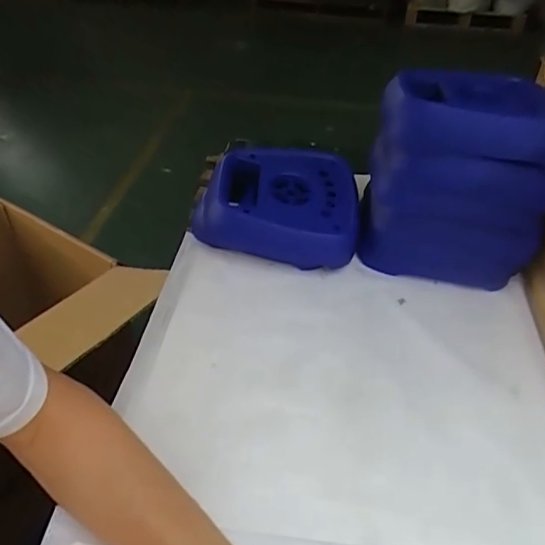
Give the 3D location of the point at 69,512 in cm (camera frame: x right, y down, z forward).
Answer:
(-14.1, 16.7, 34.7)

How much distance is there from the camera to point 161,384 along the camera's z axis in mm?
446

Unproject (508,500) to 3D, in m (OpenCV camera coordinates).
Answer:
(0.180, 0.173, 0.380)

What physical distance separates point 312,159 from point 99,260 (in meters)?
0.52

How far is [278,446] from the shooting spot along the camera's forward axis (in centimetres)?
40.7

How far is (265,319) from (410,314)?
152 mm

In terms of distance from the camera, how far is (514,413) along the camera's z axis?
0.44 metres

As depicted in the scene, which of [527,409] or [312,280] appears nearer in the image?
[527,409]

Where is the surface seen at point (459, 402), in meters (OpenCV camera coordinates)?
(0.166, 0.115, 0.441)

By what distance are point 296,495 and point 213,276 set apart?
0.808ft

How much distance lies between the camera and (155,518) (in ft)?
0.99

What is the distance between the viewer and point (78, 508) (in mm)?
338

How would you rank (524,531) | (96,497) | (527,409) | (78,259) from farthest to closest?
(78,259) → (527,409) → (524,531) → (96,497)

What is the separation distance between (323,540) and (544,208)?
0.38 m

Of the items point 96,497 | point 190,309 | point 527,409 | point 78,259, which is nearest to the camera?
point 96,497

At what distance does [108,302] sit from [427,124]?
617 mm

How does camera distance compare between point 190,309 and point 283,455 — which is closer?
point 283,455

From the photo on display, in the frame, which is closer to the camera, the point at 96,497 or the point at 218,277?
the point at 96,497

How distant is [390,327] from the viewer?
50.6 centimetres

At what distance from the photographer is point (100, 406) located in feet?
1.20

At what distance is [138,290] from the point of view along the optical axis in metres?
0.86

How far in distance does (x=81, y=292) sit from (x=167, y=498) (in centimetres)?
63.6

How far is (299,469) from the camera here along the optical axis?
1.286 feet
